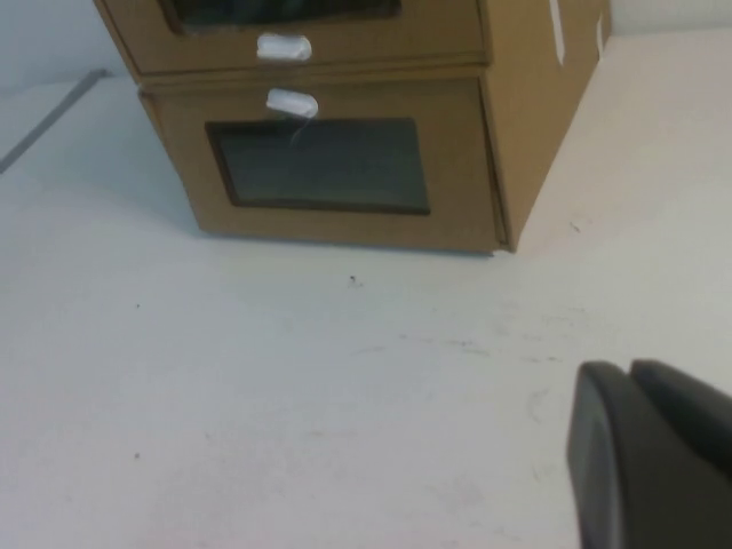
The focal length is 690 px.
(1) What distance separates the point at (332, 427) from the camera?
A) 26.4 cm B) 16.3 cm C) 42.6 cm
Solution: C
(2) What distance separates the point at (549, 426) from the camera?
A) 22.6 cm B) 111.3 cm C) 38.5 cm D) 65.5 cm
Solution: C
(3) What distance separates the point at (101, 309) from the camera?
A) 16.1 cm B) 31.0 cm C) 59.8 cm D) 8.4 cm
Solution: C
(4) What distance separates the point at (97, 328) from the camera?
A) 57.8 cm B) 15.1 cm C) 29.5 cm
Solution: A
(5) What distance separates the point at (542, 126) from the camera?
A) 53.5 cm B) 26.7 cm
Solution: A
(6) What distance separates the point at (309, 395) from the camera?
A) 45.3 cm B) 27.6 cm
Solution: A
